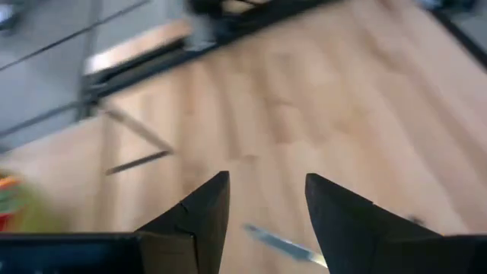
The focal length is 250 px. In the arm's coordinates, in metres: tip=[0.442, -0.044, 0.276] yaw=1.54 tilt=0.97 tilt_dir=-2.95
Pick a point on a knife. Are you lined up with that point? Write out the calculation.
Knife: at (301, 254)
Where the gripper would land if it went straight down: (316, 260)
Error right in the picture ≈ -0.018 m
Error up in the picture ≈ 0.006 m
Picture right, in the arm's axes = (cos(yaw), sin(yaw)) = (cos(1.54), sin(1.54)) = (0.031, 1.000)
Picture up, in the arm's axes = (-sin(yaw), cos(yaw)) = (-1.000, 0.031)
Move = error right × picture right + error up × picture up = -0.018 × (0.031, 1.000) + 0.006 × (-1.000, 0.031) = (-0.007, -0.018) m
Target = tip + move = (0.442, -0.044) + (-0.007, -0.018) = (0.435, -0.062) m
Length of the move = √((-0.007)² + (-0.018)²) = 0.019 m
Lined up (within 0.02 m)? 0.019 < 0.02, so yes
